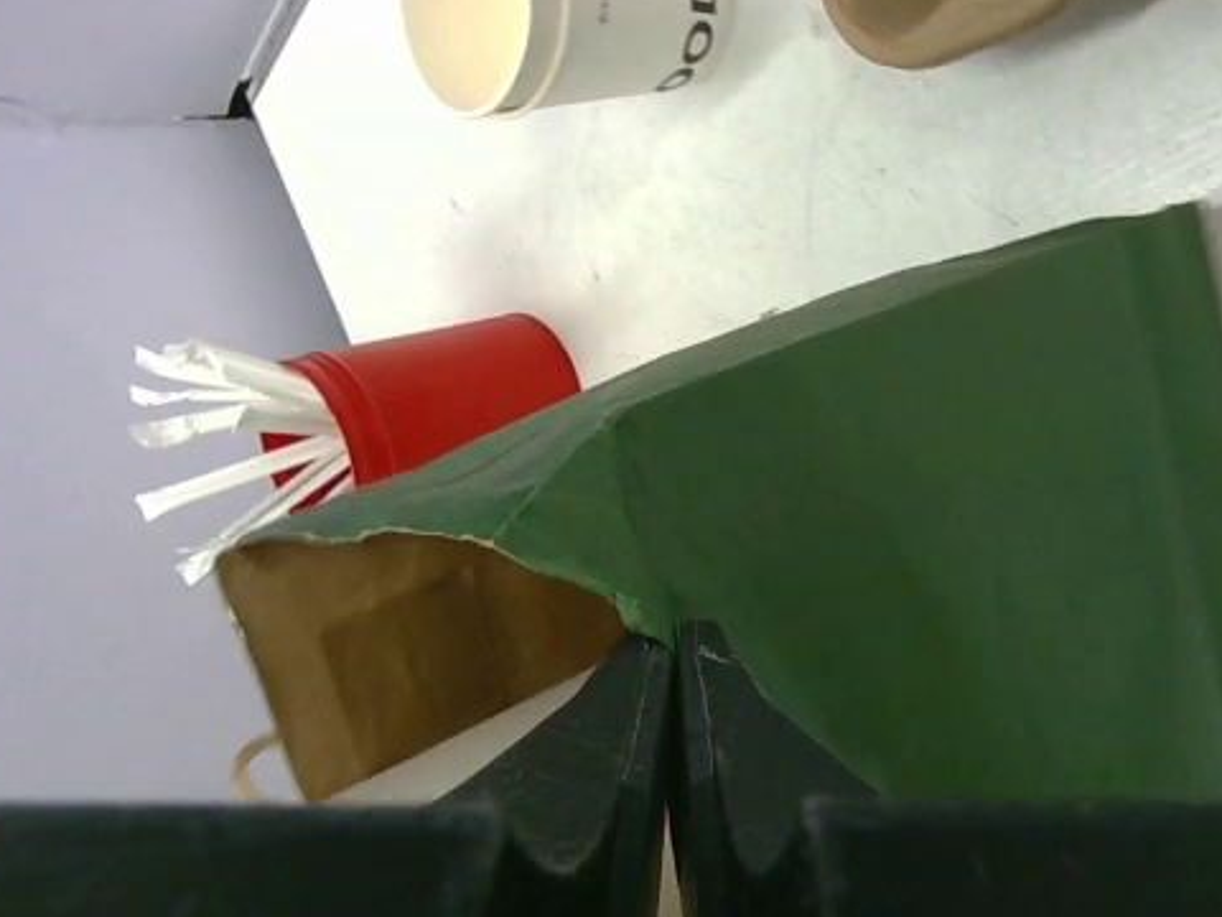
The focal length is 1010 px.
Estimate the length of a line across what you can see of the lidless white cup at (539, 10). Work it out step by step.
Real size ≈ 14.1 cm
Edge pixels: (403, 10), (731, 10)
Size in the image = 731 - 403 = 328 px
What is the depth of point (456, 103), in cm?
40.3
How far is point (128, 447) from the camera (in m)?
0.71
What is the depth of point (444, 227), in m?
0.65
